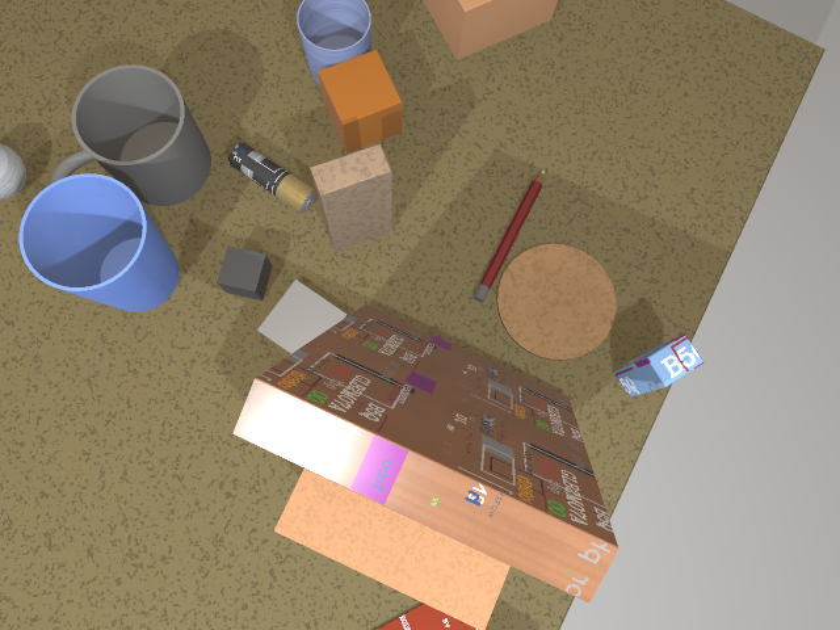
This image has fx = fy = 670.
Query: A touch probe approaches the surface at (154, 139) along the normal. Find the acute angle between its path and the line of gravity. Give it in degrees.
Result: 0
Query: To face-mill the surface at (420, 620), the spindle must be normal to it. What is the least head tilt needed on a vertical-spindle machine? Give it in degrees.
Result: 30
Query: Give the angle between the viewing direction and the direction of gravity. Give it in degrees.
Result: 13
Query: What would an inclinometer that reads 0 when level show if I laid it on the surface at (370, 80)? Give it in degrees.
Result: 0
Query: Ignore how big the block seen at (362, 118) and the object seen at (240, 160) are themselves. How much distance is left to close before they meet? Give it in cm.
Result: 4
